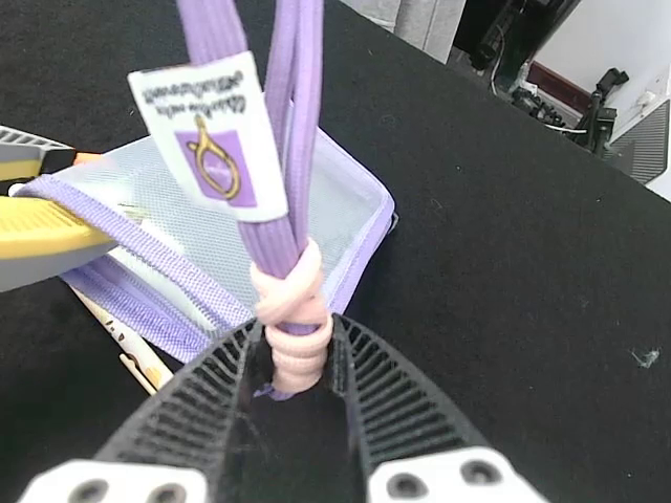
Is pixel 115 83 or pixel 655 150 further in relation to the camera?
pixel 655 150

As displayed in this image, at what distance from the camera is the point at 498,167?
1.274 feet

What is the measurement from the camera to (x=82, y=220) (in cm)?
17.0

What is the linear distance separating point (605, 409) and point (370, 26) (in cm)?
35.5

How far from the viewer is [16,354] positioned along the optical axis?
0.797 feet

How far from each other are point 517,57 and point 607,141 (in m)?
0.427

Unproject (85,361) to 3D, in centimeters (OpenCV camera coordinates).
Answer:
(-12.8, 5.9, 24.9)

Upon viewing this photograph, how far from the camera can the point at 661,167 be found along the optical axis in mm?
1267

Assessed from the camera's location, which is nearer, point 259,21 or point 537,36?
point 259,21

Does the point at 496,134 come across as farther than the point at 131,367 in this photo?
Yes

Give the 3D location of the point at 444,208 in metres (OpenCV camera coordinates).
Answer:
(0.085, -0.030, 0.356)

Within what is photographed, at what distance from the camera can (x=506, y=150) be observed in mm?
399

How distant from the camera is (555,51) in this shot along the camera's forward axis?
1.726m

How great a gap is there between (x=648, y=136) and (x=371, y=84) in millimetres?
1352

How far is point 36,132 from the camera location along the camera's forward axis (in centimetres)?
30.1

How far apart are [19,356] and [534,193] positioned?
367 mm

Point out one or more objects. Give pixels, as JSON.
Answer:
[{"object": "purple strap", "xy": [300, 125]}, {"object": "pink coiled cord", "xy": [294, 324]}, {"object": "white tag", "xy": [203, 132]}]

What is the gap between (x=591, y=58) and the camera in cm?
168.7
